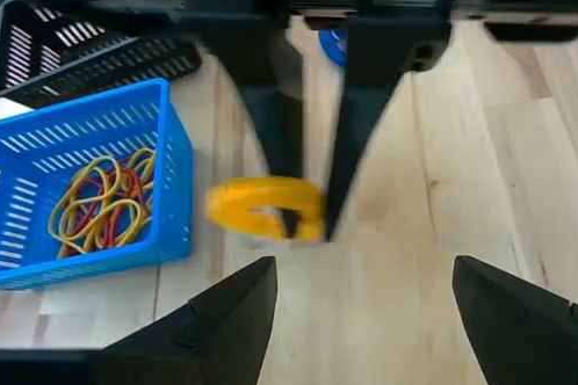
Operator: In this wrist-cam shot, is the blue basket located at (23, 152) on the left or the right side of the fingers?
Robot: left
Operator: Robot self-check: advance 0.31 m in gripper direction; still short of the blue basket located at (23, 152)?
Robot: No
